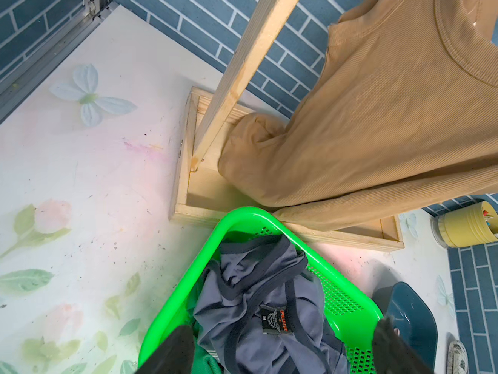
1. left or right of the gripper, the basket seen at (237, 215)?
Left
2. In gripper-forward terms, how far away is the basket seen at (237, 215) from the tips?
10.4 inches
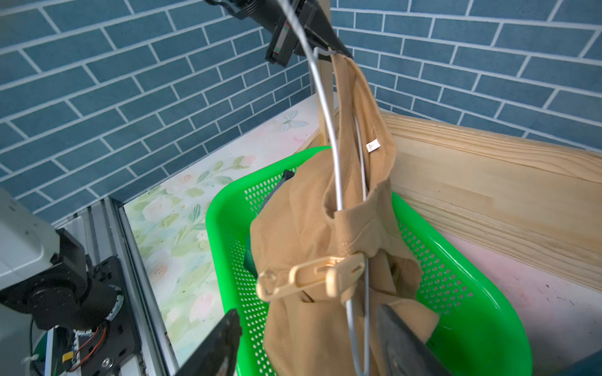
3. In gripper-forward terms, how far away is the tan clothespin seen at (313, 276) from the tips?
1.1 inches
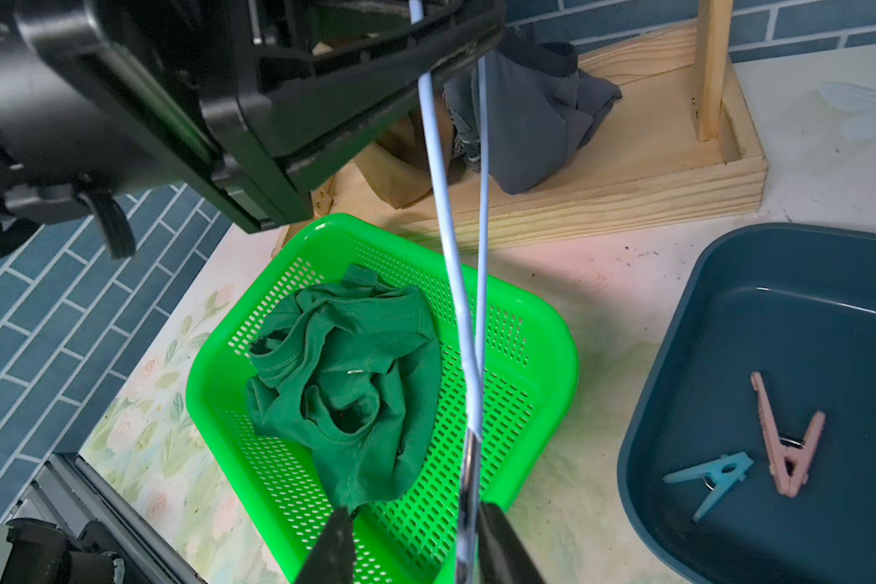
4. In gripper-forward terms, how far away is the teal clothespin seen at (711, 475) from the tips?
5.7 inches
